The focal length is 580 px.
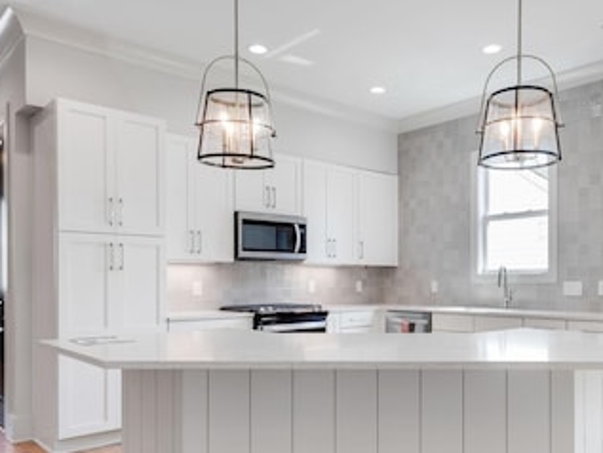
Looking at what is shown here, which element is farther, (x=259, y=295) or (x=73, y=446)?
(x=259, y=295)

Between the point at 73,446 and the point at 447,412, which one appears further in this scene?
the point at 73,446

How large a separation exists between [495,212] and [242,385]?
3.83m

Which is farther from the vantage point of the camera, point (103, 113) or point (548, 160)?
point (103, 113)

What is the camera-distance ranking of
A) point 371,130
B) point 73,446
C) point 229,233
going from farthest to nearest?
point 371,130 > point 229,233 > point 73,446

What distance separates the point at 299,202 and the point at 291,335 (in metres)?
2.88

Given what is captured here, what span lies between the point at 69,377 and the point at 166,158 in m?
1.73

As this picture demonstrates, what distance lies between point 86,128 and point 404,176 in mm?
3325

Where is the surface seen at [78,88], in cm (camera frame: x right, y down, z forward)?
(-150, -93, 433)

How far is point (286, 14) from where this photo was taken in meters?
3.96

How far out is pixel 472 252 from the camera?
18.0 ft

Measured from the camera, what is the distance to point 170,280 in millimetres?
5022

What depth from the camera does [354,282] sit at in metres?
6.31

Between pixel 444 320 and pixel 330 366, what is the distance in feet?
11.1

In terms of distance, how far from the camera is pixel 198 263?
16.9 ft

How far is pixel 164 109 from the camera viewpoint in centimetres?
475

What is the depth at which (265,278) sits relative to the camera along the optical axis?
5575 millimetres

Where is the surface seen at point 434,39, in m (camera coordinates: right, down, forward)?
(0.97, -1.33, 4.23)

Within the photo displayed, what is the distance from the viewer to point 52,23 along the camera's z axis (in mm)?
4193

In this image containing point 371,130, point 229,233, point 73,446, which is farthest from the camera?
point 371,130

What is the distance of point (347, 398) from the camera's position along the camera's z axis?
7.28 ft

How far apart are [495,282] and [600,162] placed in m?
1.40

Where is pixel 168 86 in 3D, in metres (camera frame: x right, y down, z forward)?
(-1.00, -1.06, 4.79)
